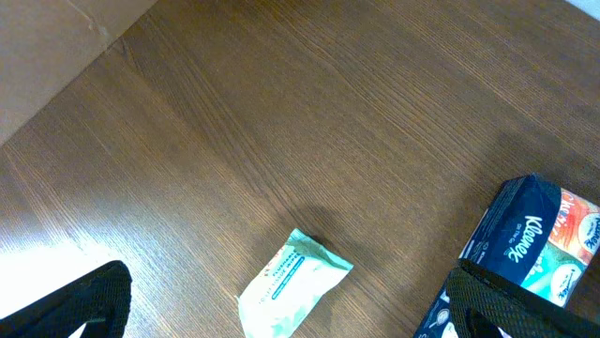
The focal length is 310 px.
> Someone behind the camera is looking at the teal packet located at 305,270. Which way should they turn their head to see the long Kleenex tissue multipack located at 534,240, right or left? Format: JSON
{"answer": "right"}
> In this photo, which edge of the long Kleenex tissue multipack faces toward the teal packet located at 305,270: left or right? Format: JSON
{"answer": "left"}
